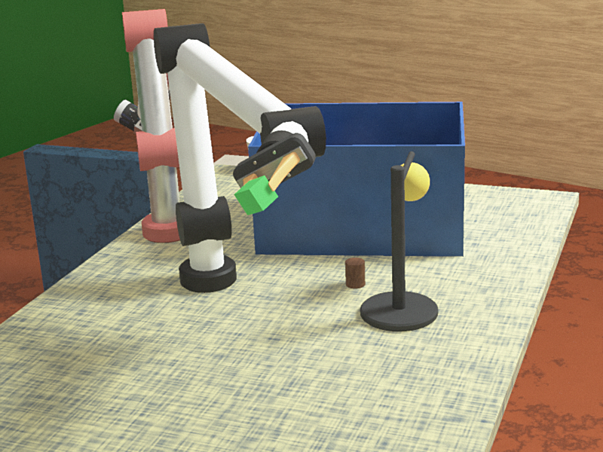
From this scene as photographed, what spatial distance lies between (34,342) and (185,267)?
1.019 ft

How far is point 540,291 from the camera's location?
1835 millimetres

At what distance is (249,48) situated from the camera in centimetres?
579.3

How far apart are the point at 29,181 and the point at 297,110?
7.414 feet

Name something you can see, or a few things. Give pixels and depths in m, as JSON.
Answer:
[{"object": "cylinder", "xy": [355, 273], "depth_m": 1.864}]

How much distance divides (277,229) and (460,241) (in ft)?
1.143

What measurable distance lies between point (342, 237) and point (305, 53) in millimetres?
3699

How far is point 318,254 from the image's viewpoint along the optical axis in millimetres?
2023

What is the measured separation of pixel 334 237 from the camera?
6.582 feet

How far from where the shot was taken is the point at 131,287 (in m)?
1.925

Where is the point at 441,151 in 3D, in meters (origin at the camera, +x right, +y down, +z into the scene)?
(0.255, -0.137, 1.915)

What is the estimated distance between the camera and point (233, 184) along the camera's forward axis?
2430 millimetres

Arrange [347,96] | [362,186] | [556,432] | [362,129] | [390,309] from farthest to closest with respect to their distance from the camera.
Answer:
[347,96] > [556,432] > [362,129] > [362,186] > [390,309]

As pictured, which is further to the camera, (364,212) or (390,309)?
(364,212)

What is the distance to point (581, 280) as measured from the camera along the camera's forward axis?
3953 millimetres

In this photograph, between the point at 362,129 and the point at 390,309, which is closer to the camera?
the point at 390,309

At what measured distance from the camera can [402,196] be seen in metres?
1.688

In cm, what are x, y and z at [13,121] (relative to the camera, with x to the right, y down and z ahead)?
(-157.4, -57.0, 573.4)
